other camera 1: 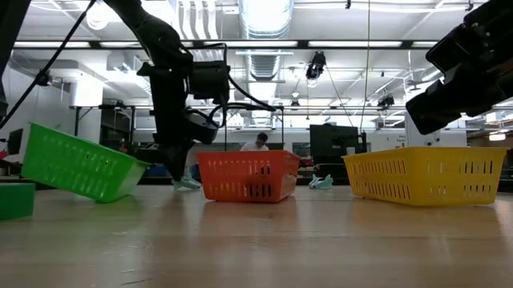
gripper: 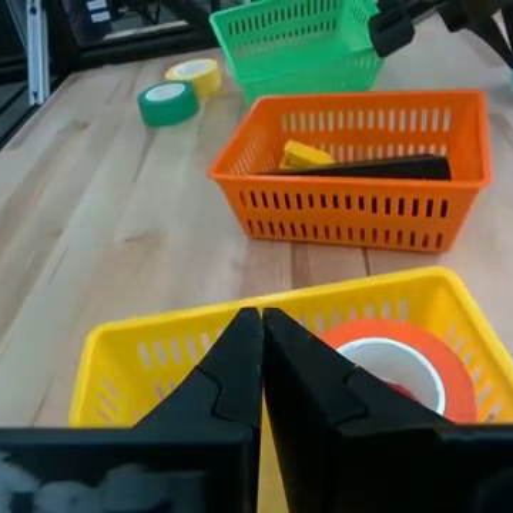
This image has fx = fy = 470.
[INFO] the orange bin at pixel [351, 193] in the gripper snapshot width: 0.145 m
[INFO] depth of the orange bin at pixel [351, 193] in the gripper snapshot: 0.249 m
